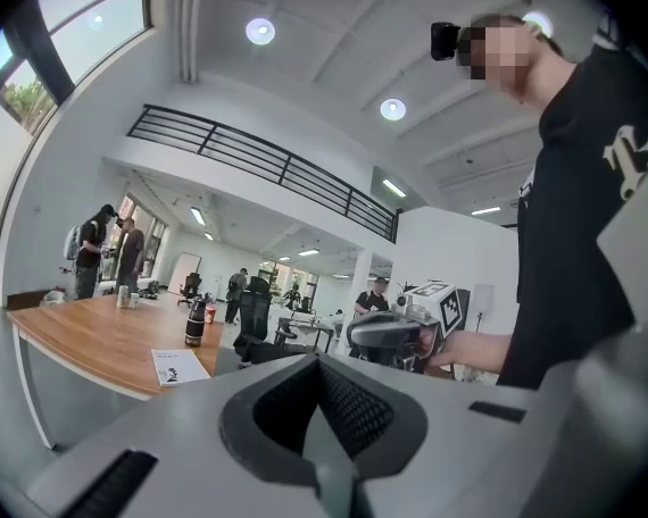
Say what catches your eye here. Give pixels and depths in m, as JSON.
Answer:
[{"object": "book", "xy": [182, 366], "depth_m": 0.483}]

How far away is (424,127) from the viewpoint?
3903mm

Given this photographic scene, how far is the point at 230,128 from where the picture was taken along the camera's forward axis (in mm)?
2520

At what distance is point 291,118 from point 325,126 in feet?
2.799

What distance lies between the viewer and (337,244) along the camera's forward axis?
466.2cm

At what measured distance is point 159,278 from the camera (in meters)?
4.844

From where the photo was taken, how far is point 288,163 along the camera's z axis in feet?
10.133

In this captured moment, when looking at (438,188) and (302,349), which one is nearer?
(302,349)

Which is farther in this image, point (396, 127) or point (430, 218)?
point (396, 127)

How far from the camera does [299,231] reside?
164.52 inches

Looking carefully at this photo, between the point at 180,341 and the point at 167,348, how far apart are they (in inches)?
4.57

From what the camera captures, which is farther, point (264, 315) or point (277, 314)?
point (277, 314)

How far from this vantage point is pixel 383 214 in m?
4.450

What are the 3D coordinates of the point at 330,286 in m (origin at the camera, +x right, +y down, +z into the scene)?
(0.245, 1.067, 6.486)

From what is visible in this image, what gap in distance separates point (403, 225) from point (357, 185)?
1543mm

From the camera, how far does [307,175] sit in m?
3.360

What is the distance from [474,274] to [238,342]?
3734 mm

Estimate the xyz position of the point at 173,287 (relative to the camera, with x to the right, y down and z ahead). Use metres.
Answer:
(-5.799, 1.055, 5.208)
